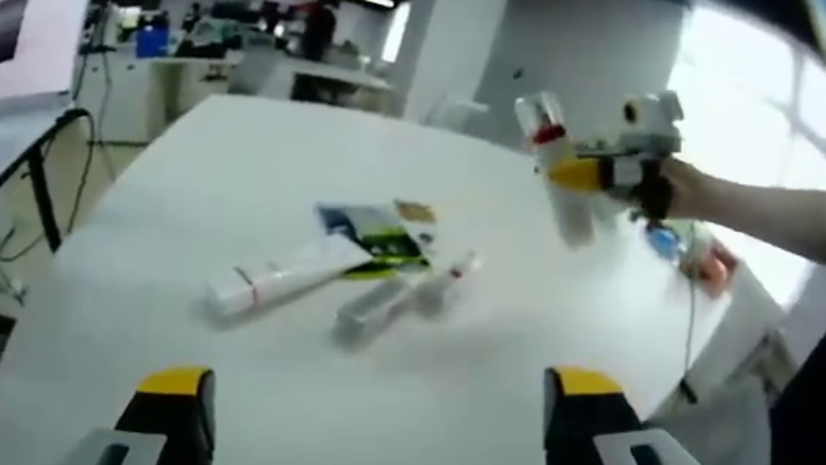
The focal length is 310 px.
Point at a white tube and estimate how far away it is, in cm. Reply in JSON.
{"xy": [247, 287], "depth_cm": 25.3}
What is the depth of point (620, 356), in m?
0.327
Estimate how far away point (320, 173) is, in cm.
55.8
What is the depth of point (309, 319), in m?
0.280
